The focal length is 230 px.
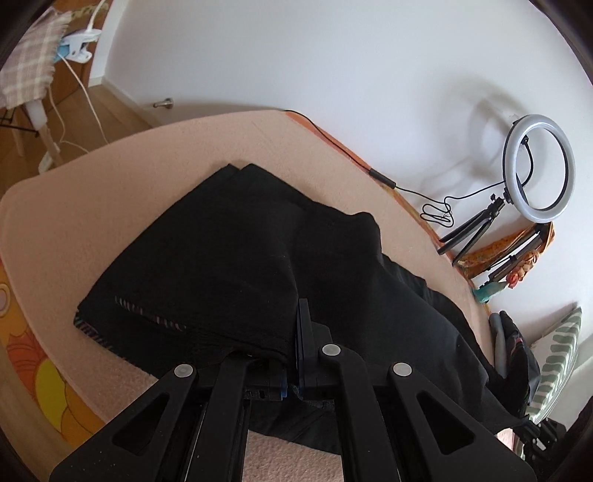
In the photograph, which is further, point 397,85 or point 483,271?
point 483,271

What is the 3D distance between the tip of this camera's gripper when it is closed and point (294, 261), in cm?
5.9

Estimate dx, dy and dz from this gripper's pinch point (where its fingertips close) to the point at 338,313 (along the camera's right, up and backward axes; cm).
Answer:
(3.6, -1.8, -3.9)

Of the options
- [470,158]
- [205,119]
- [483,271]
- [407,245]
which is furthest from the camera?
[483,271]

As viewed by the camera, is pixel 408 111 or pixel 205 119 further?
pixel 408 111

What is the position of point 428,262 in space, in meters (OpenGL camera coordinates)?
(0.253, -0.031, -0.368)

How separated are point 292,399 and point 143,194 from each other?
18.4 cm

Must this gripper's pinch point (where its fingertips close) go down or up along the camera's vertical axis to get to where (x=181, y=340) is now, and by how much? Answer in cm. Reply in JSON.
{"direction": "down", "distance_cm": 1.8}

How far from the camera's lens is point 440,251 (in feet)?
1.420

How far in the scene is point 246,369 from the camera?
0.071 m

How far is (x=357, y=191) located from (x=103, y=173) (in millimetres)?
351

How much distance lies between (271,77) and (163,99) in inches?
18.73

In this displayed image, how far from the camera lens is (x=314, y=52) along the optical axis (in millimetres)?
405

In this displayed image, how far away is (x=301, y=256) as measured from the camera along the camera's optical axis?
192mm

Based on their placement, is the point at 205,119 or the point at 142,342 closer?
the point at 142,342

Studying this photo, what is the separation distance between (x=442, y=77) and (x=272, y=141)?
1.411ft

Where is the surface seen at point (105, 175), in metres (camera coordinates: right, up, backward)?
(-0.162, 0.061, -0.140)

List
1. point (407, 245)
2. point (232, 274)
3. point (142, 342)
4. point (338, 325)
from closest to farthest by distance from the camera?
point (142, 342), point (232, 274), point (338, 325), point (407, 245)

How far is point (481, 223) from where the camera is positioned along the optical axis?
1.227ft

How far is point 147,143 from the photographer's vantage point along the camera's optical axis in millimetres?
187

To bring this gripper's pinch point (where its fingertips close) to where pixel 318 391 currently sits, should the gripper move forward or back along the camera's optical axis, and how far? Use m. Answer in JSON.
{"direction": "back", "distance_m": 0.065}

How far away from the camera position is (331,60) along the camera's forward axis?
40.5 cm

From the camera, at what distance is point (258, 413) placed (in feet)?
0.337

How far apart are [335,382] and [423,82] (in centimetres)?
57.4

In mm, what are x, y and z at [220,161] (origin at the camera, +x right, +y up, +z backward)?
(-78, 91, -226)

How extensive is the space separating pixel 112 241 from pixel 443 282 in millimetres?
477

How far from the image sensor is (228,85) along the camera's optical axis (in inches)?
20.90
